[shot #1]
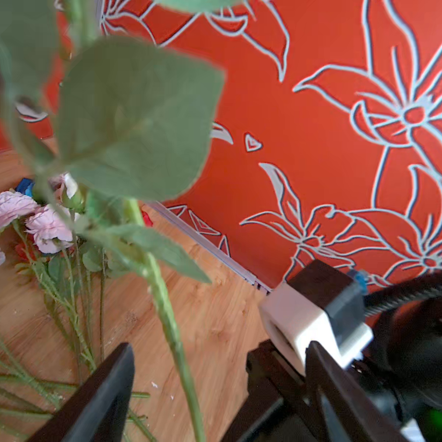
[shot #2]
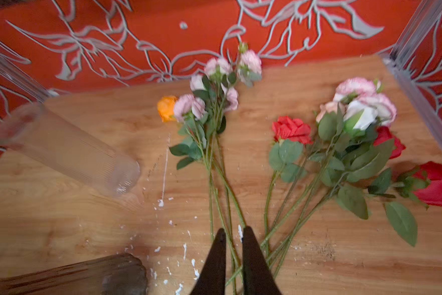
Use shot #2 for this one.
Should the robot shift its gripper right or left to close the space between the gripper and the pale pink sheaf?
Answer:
Right
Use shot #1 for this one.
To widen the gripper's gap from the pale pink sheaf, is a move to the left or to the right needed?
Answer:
Right
